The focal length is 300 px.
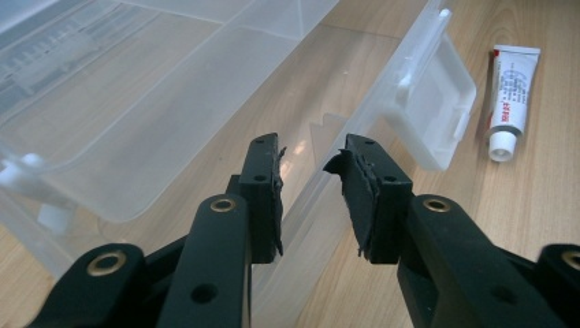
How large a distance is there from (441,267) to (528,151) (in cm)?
20.7

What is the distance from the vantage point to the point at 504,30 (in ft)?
0.957

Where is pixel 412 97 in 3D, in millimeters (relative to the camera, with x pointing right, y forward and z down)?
(59, 144, -32)

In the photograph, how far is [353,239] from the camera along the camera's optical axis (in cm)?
19.1

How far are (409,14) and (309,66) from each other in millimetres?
139

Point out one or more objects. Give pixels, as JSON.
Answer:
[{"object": "box", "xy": [170, 123]}]

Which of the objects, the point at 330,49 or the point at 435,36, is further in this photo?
the point at 330,49

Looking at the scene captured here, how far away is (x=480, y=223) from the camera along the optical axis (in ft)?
0.606

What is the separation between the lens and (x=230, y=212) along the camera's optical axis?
0.240ft

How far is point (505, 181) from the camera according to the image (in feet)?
0.651

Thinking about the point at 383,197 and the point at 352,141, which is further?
the point at 352,141

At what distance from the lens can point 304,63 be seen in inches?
12.05

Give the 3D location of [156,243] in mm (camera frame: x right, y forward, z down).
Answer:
(-95, 210, 57)

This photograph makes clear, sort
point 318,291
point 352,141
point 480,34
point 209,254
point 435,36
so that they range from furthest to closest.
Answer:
point 480,34
point 318,291
point 435,36
point 352,141
point 209,254

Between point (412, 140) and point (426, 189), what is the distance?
6.8cm

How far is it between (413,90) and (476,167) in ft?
0.335

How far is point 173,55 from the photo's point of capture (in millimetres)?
346

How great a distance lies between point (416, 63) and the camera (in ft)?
0.463
